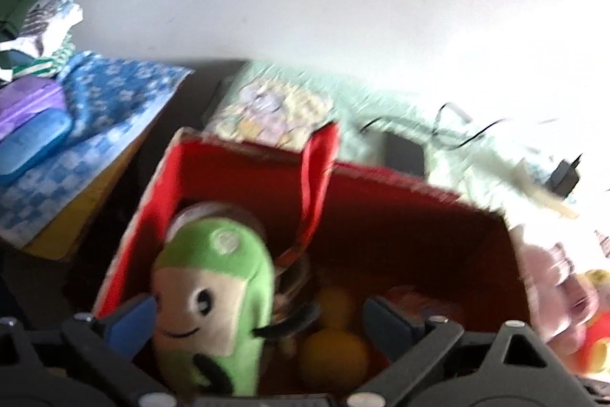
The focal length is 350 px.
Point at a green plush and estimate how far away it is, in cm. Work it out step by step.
Location: (214, 275)
Edges: (154, 263), (262, 350)
Apparent span = √((262 - 154)² + (350 - 263)²) = 139 px
Actual span ≈ 8.1 cm
Depth = focal length · actual span / apparent span = 350 · 8.1 / 139 = 20.4 cm
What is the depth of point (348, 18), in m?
0.552
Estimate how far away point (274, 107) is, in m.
0.533
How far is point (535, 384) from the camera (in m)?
0.053
